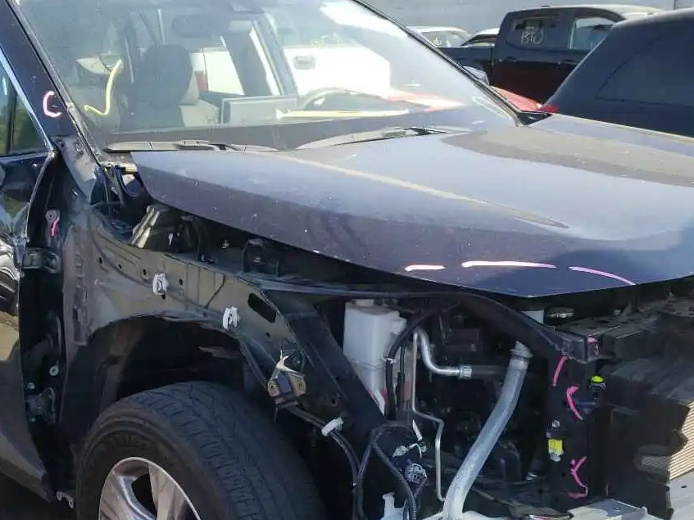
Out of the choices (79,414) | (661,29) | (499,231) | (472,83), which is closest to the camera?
(499,231)

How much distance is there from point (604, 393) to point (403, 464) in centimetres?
44

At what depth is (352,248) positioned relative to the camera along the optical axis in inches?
85.3

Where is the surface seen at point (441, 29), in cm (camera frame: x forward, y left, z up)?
(2047, -179, 441)

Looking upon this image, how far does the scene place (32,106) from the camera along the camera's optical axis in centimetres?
298

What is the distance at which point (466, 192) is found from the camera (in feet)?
7.87

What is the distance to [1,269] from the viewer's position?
118 inches

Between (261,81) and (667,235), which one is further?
(261,81)

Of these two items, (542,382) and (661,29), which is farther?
(661,29)

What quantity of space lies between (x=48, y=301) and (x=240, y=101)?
871 mm

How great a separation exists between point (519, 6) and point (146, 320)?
2281cm

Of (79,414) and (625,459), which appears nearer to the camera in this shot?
(625,459)

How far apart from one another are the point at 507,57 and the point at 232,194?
9253 mm

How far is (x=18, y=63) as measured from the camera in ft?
10.1

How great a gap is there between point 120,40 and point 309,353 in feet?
4.84

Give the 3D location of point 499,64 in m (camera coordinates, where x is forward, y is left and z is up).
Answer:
(11.31, -1.60, 2.06)

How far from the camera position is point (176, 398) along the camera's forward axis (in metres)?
2.51

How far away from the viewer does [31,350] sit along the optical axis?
3.02 m

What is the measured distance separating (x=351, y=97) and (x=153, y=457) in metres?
1.52

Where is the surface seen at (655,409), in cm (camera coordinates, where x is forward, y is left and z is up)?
(213, -63, -30)

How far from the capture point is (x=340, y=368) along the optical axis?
7.50 feet

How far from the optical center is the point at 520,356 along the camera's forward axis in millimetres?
2191

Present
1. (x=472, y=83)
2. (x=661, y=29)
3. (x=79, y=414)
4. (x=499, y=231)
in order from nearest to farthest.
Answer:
(x=499, y=231) < (x=79, y=414) < (x=472, y=83) < (x=661, y=29)
